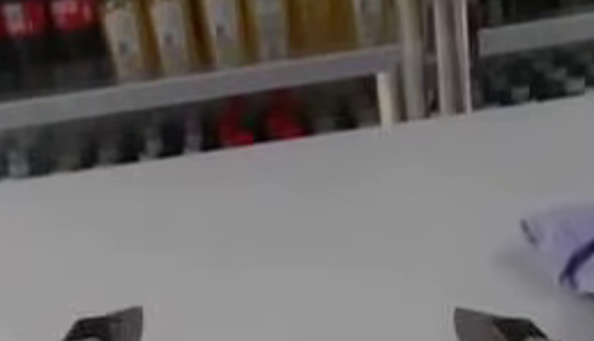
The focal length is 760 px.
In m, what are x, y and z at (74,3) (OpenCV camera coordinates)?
(-0.323, -0.241, 1.070)

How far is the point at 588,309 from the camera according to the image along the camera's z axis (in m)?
0.38

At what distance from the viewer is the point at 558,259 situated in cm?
40.0

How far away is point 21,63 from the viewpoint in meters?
1.10

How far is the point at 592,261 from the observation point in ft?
1.25

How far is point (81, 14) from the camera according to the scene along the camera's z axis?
107.9 cm

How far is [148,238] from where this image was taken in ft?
1.62

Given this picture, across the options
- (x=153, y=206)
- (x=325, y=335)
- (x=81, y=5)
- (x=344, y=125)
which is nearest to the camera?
(x=325, y=335)

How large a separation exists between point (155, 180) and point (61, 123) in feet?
2.81

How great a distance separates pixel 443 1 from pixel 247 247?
0.65 metres

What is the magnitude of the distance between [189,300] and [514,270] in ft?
0.58

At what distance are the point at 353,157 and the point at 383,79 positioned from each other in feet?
2.69

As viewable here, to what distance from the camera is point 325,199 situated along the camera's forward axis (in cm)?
51.6

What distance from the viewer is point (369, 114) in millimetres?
1321

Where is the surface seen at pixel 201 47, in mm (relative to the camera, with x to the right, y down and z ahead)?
(-146, -187, 1134)

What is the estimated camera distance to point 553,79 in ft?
4.33

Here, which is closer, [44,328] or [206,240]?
[44,328]

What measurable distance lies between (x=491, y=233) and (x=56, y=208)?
1.012 ft

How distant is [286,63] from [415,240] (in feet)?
2.30

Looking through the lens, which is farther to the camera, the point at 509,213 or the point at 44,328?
the point at 509,213

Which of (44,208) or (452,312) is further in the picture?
(44,208)

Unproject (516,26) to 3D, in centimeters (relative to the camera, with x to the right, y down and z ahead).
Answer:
(32.6, -21.5, 113.3)

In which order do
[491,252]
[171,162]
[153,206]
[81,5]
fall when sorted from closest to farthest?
[491,252]
[153,206]
[171,162]
[81,5]
